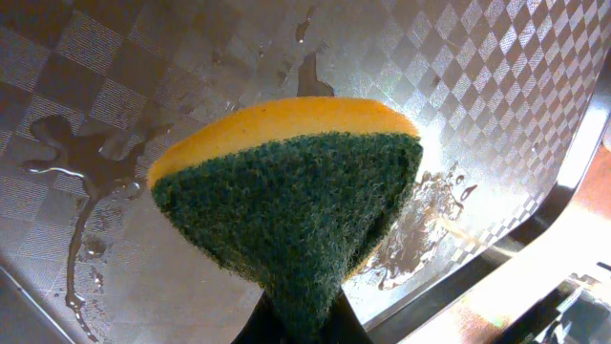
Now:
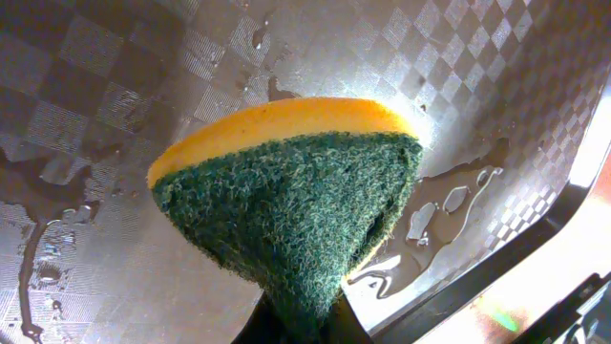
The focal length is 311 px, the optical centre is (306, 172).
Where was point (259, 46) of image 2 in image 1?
[301, 39]
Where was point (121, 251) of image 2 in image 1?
[161, 228]
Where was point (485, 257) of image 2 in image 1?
[479, 252]
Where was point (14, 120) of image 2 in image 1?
[83, 97]
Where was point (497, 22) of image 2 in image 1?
[505, 29]
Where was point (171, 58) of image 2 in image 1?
[224, 46]
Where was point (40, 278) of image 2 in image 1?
[87, 250]
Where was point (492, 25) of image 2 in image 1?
[500, 31]
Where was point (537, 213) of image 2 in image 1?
[528, 212]
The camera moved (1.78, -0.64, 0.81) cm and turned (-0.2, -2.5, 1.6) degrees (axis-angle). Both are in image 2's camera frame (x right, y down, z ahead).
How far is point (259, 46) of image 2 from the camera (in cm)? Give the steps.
Same point in image 1: (301, 39)
Lens distortion: small
Without the rotation = (301, 39) rotated by (0.2, 2.5, -1.6) degrees = (311, 38)
Disparity in x = 311 − 259 = 52 px
Pixels from centre = 311 − 306 = 5 px
Depth = (focal length × move right − pixels from centre × move ahead) ÷ disparity = (311 × 1.78 − 5 × 0.81) ÷ 52 = (553.58 − 4.05) ÷ 52 = 549.53 ÷ 52 = 10.6 cm
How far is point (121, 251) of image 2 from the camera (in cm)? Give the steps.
Same point in image 1: (161, 228)
Lens distortion: small
Without the rotation = (161, 228) rotated by (0.2, 2.5, -1.6) degrees = (179, 230)
Disparity in x = 179 − 121 = 58 px
Pixels from centre = 179 − 306 = -127 px
Depth = (focal length × move right − pixels from centre × move ahead) ÷ disparity = (311 × 1.78 − (-127) × 0.81) ÷ 58 = (553.58 − (-102.87)) ÷ 58 = 656.45 ÷ 58 = 11.3 cm
